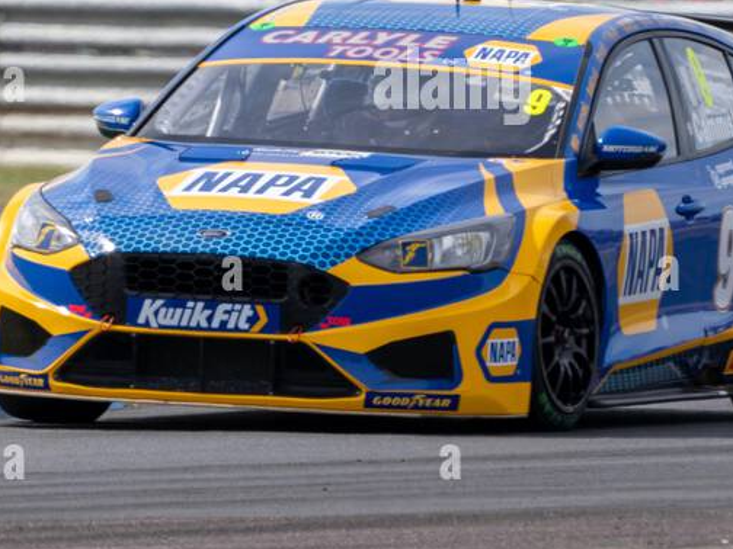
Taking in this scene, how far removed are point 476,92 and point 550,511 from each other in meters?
2.80

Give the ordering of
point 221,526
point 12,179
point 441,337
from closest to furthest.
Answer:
point 221,526 < point 441,337 < point 12,179

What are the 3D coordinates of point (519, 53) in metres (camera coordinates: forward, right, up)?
(11.28, 0.54, 0.77)

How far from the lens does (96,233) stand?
1033 cm

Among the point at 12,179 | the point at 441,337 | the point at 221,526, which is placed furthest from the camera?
the point at 12,179

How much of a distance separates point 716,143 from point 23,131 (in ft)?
34.3

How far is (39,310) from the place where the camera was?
10.4m

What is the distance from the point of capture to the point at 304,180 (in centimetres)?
1043

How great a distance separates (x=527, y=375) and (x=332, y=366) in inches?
25.0

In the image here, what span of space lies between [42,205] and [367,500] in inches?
88.2

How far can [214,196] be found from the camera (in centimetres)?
1037

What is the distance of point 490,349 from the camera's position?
10.2 m

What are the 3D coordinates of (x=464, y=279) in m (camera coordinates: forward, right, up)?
(10.21, 0.31, -0.02)

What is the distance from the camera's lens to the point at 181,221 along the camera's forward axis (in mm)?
10270

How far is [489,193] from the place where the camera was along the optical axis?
10420 millimetres

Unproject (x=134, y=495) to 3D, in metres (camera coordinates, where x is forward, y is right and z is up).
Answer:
(8.83, -0.63, -0.60)

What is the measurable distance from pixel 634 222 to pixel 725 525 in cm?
257

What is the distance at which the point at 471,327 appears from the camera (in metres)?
10.2

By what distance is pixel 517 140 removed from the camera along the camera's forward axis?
430 inches

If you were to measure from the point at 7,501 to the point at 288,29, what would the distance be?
3.33m

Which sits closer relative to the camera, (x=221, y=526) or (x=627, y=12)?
(x=221, y=526)

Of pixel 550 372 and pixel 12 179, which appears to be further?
pixel 12 179
